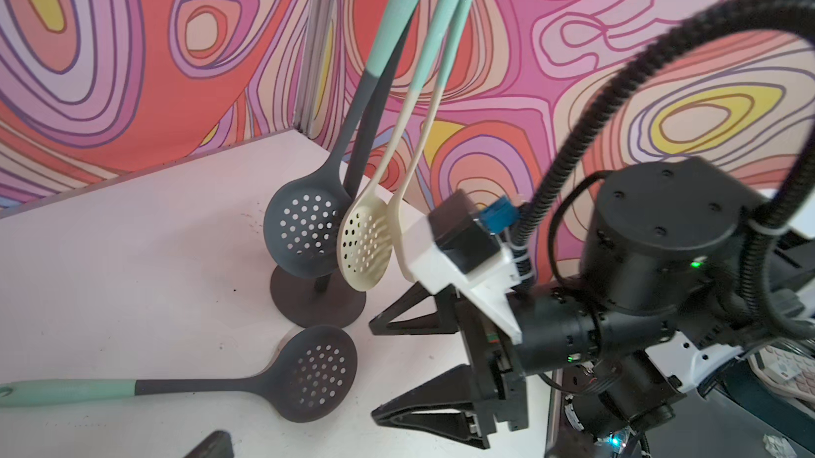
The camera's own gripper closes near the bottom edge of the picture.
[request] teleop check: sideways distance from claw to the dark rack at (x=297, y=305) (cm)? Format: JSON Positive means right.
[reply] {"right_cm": -13.1}
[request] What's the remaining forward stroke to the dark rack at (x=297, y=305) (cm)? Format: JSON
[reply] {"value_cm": 32.1}
